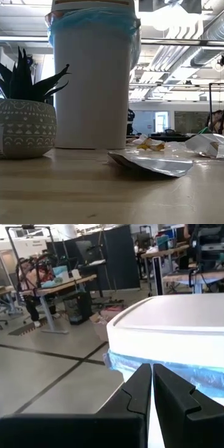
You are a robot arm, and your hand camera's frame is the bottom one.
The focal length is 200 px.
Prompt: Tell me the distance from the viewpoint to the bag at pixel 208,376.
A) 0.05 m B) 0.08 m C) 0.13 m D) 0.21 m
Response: D) 0.21 m

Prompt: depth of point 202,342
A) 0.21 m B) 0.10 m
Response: A) 0.21 m

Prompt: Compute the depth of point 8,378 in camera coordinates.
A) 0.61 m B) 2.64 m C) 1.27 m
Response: B) 2.64 m

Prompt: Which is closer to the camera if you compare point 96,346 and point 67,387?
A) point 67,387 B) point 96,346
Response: A) point 67,387

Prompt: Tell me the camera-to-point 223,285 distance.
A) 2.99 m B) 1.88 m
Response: B) 1.88 m

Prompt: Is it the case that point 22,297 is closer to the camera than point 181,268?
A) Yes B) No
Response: B) No

